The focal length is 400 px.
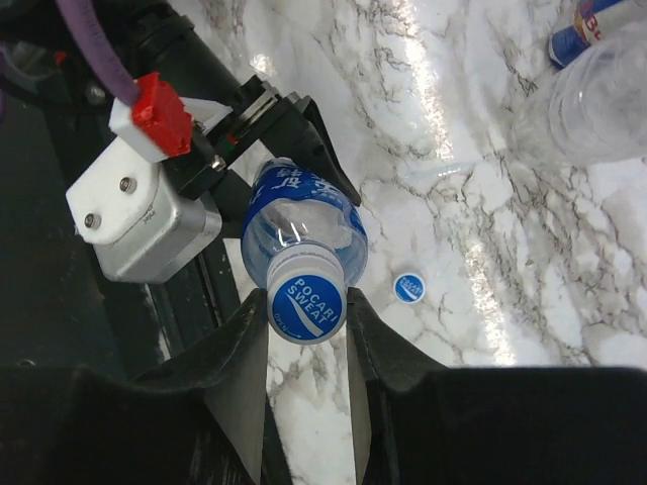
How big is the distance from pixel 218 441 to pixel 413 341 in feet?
1.092

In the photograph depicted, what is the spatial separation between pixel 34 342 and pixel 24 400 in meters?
0.552

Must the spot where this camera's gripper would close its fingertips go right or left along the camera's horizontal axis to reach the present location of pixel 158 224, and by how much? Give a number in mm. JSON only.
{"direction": "left", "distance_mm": 50}

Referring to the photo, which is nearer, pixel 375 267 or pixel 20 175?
pixel 375 267

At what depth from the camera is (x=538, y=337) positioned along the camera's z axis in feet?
1.147

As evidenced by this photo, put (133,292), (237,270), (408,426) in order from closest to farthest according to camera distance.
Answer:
(408,426) → (237,270) → (133,292)

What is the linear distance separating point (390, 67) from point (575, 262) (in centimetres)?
23.2

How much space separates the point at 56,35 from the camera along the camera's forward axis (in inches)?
5.63

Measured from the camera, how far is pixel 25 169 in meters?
0.442

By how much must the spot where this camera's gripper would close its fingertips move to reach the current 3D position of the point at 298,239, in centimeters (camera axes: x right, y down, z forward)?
(-0.6, -2.2, 2.4)

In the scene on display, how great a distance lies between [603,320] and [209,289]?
0.371 meters

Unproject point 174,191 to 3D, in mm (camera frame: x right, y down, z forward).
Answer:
(-51, -18, 133)

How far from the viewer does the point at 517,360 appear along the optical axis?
0.356 metres

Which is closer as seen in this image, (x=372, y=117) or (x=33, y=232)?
(x=372, y=117)

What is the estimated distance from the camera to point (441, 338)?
36.8 cm

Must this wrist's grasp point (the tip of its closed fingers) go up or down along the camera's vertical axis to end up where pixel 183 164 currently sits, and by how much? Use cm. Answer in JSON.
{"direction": "up", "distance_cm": 4.6}

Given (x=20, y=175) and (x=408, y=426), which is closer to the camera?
(x=408, y=426)

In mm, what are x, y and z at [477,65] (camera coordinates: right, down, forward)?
(128, -152, 334)

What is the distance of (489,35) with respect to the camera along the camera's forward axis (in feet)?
1.079

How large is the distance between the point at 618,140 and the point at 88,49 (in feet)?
0.712

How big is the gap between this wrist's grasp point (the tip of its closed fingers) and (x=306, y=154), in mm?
93

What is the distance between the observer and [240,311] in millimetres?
115

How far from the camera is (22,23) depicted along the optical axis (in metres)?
0.129

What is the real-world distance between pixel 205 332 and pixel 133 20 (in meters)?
0.314

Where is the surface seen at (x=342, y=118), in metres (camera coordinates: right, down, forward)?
(0.015, -0.115, 0.363)

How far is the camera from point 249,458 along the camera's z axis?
0.085 meters

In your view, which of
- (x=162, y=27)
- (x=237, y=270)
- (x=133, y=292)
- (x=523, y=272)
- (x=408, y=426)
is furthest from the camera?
(x=133, y=292)
